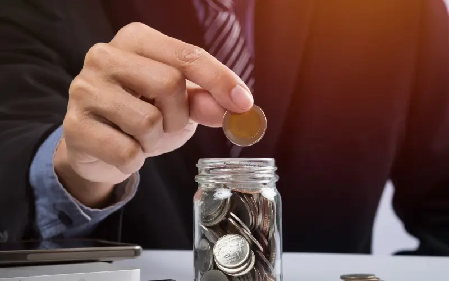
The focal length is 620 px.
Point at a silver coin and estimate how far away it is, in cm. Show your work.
Position in the image: (267, 217)
Opposite edges: (265, 236), (268, 199)
Size in pixels = sqrt((268 - 265)**2 + (236 - 199)**2) = 37 px
Real size ~ 2.1 cm
Depth = focal length * real size / size in pixels = 620 * 2.1 / 37 = 35.2 cm
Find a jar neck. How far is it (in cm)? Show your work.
Position in the image: (236, 171)
Opposite edges: (198, 171), (274, 171)
Size in pixels = 274 - 198 = 76 px
Real size ~ 4.4 cm
Depth = focal length * real size / size in pixels = 620 * 4.4 / 76 = 35.9 cm
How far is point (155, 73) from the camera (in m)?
0.37
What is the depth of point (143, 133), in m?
0.37
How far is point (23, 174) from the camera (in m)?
0.49
